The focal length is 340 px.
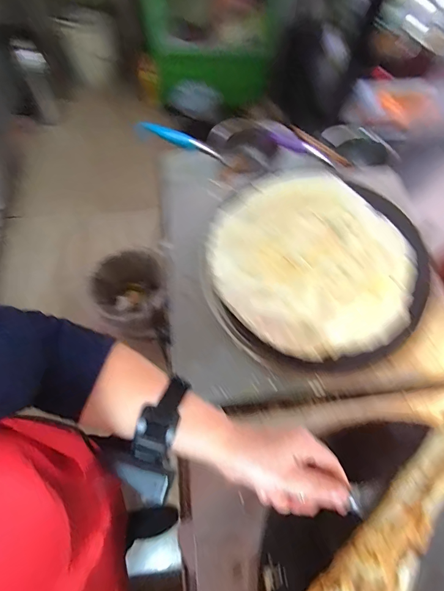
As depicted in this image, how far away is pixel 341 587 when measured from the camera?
0.279 metres

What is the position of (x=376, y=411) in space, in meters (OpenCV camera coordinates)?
(0.229, 0.172, 0.508)

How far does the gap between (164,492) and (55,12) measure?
6.507ft

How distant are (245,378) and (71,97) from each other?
199.6 cm

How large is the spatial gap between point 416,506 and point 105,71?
85.41 inches

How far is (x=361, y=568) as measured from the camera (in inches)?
11.10

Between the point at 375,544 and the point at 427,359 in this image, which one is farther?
the point at 427,359

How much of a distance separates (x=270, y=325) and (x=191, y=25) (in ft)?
5.282

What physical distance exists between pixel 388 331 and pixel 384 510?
0.294 meters

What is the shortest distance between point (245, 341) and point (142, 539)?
892 mm

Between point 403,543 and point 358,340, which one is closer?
point 403,543

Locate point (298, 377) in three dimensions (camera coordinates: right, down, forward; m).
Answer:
(0.122, 0.132, 0.549)

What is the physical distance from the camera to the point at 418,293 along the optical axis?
0.574 meters

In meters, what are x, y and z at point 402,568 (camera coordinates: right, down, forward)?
(0.143, 0.216, 0.271)

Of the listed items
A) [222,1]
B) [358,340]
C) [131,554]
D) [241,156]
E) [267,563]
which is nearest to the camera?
[267,563]

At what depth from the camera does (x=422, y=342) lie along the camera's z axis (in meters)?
0.572

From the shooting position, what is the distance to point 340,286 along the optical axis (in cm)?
55.8

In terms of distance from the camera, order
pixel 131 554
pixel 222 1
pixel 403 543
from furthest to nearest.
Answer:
pixel 222 1
pixel 131 554
pixel 403 543

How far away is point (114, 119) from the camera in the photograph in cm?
183.4

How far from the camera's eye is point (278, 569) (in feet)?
1.342

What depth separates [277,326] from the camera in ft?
1.777

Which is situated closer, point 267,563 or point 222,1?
point 267,563

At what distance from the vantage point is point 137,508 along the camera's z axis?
3.714ft
